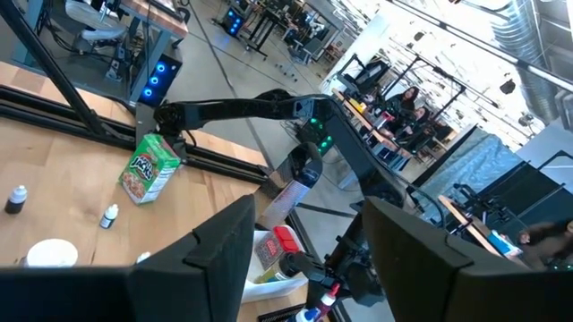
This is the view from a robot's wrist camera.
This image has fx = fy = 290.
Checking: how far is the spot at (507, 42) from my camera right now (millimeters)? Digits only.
3694

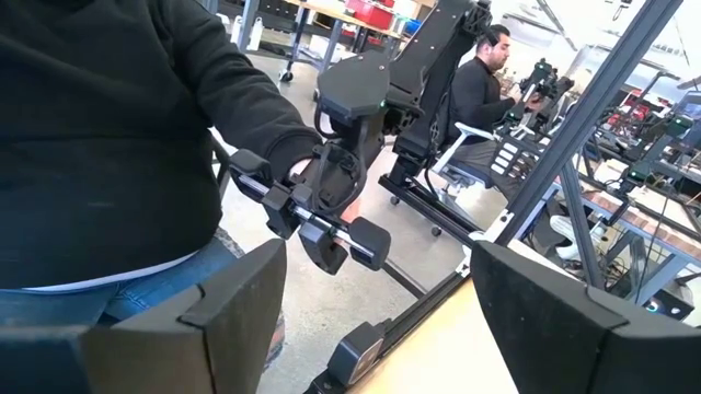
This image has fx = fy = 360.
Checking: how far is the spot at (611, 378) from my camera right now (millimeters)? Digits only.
58

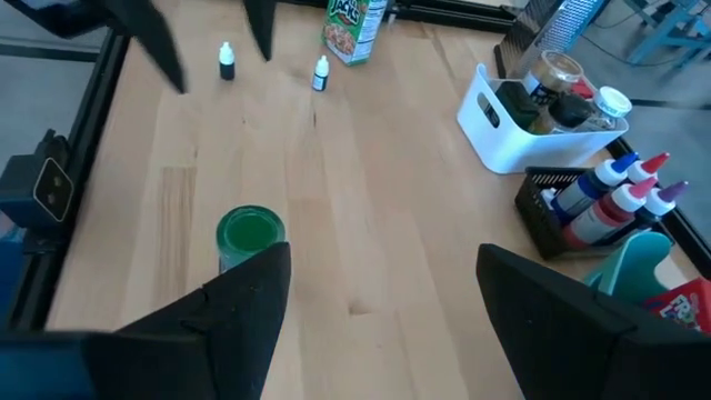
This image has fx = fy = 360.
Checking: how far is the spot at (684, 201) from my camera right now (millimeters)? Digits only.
1978

